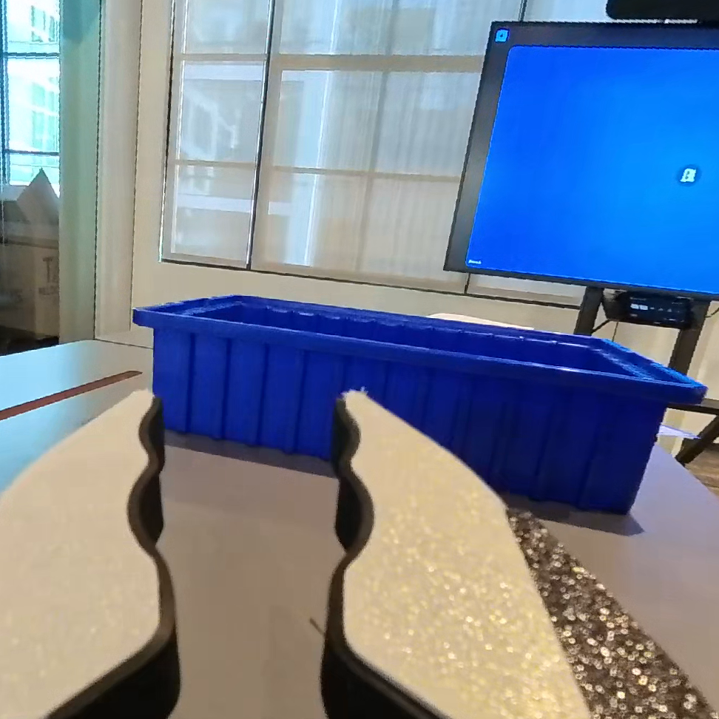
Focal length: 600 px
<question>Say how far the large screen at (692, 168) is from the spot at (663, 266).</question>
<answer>0.37 m</answer>
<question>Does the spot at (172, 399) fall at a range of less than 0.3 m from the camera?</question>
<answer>No</answer>
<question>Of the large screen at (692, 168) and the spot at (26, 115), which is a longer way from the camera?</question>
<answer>The spot at (26, 115)</answer>
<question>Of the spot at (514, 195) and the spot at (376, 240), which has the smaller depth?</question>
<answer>The spot at (514, 195)</answer>
